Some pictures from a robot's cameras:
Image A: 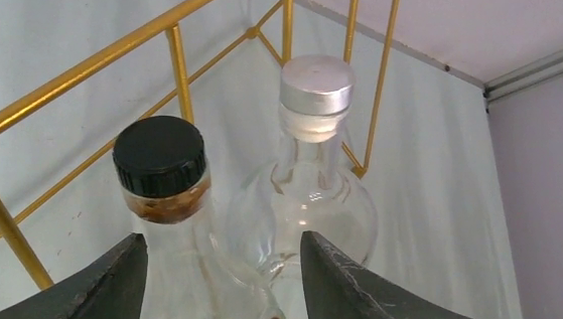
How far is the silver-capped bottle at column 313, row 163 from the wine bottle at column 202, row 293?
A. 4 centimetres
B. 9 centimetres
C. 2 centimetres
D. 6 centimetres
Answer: B
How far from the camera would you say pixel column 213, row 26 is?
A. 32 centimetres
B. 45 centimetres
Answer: B
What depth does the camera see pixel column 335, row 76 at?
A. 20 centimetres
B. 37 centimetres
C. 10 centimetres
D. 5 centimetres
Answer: A
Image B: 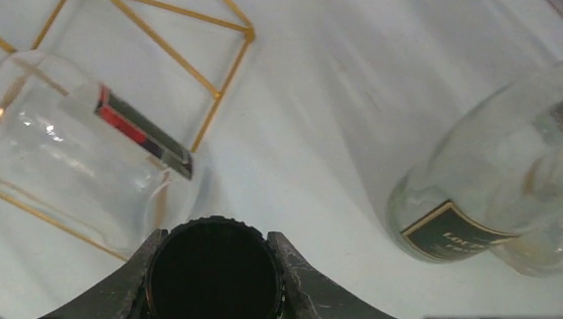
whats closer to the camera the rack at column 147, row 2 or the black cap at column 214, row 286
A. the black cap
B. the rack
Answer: A
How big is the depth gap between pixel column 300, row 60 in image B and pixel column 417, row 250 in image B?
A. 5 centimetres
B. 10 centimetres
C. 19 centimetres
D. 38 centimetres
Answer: B
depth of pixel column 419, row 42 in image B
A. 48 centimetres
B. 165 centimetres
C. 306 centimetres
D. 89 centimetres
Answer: A
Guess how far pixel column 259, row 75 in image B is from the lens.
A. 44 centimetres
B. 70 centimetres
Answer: A
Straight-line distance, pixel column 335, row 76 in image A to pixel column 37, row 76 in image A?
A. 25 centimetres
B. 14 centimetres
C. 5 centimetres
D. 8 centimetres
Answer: A
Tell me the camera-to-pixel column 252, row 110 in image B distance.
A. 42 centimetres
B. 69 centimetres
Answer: A
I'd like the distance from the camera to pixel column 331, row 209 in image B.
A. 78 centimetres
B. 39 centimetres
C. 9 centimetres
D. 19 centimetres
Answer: B
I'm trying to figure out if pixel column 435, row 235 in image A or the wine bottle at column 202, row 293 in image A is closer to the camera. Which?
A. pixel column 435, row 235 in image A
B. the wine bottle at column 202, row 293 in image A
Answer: B
